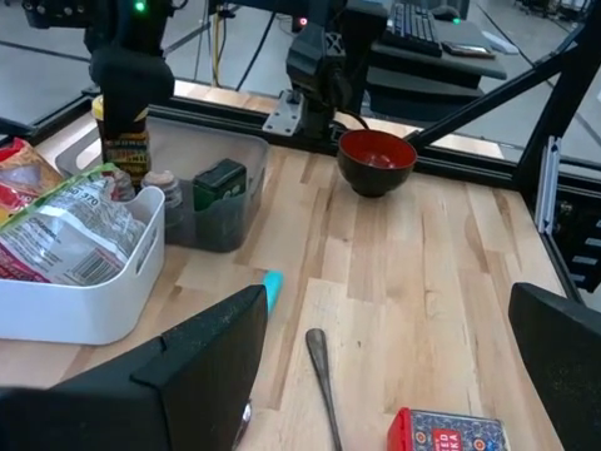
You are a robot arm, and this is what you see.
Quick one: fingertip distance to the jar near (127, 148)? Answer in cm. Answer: 43.6
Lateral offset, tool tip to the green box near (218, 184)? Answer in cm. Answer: 15.0 left
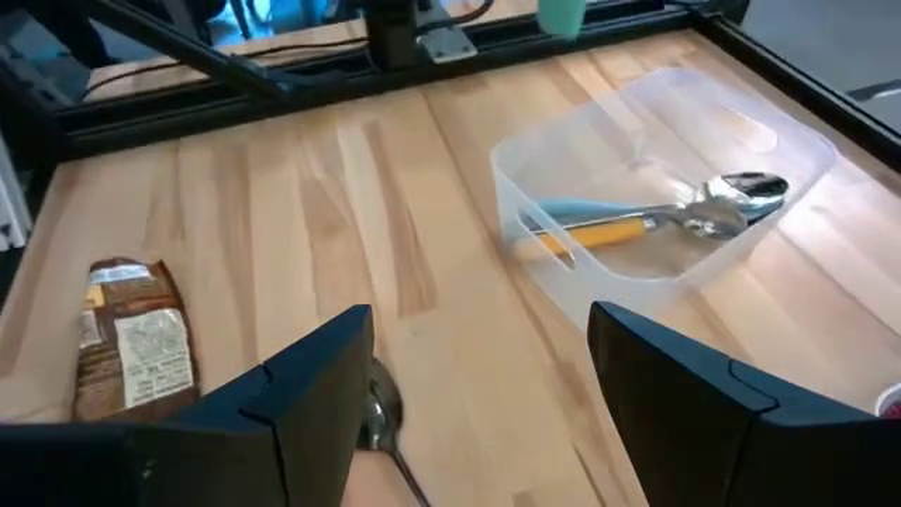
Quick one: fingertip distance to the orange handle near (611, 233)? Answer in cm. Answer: 26.5
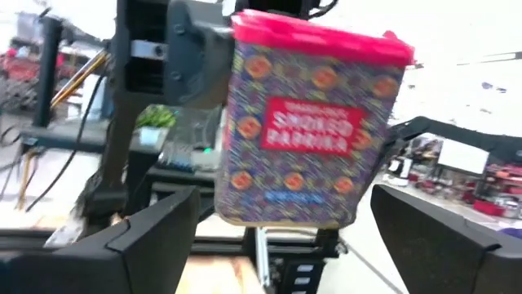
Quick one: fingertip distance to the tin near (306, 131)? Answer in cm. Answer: 2.9
